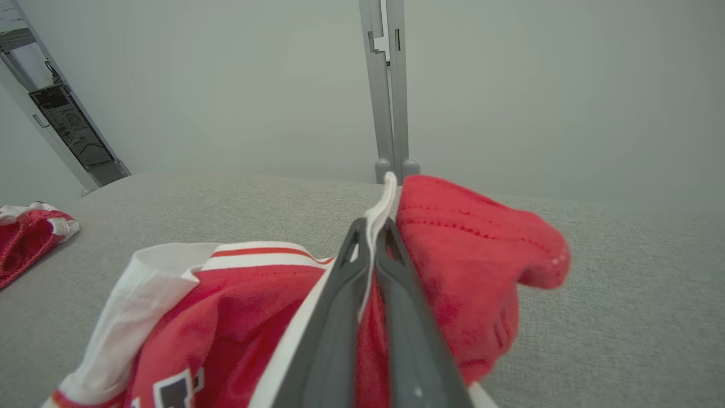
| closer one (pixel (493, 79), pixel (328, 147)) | Pixel (493, 79). |
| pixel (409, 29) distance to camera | 0.48 m. |
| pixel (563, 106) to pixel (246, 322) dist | 0.58 m. |
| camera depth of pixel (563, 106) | 0.47 m. |
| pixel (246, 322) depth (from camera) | 0.12 m. |
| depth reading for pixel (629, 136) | 0.47 m. |
